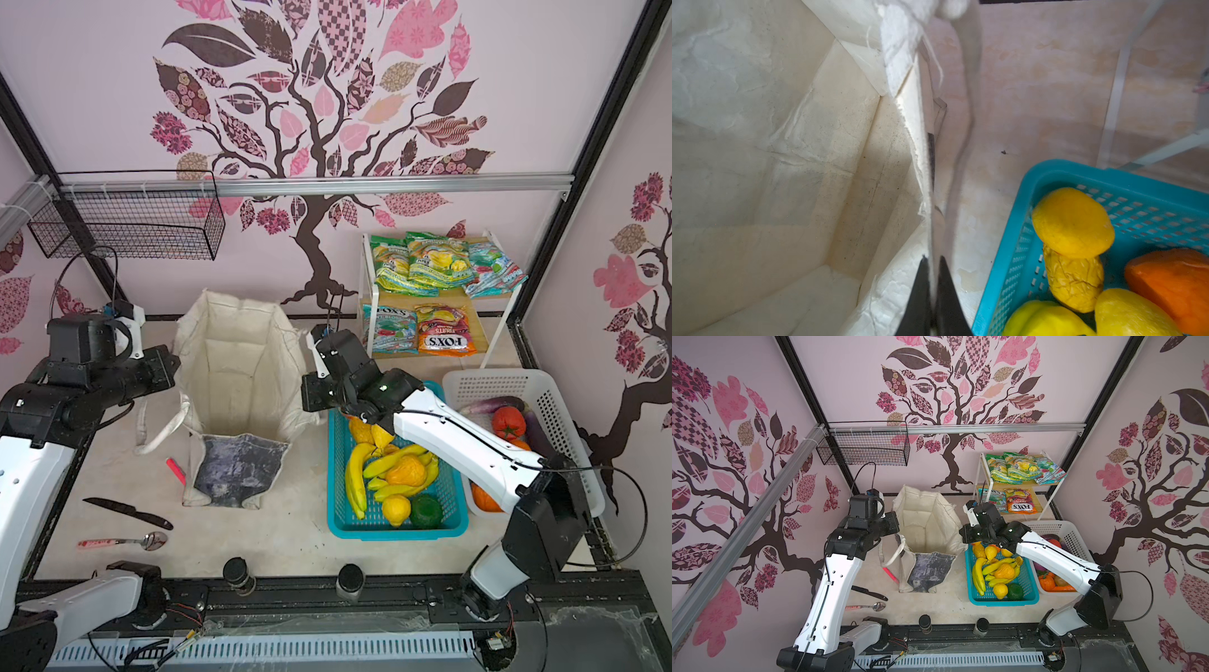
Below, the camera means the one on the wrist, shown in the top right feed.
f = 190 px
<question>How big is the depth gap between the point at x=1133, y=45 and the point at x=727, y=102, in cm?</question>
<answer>8.8 cm</answer>
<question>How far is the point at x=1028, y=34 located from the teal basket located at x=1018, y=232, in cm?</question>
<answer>34.6 cm</answer>
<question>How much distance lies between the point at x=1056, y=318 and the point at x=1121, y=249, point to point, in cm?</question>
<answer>11.6 cm</answer>
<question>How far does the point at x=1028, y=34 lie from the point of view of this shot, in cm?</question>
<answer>35.3 cm</answer>
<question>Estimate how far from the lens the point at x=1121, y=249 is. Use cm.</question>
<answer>22.6 cm</answer>
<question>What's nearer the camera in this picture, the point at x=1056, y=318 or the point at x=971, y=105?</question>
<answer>the point at x=1056, y=318</answer>
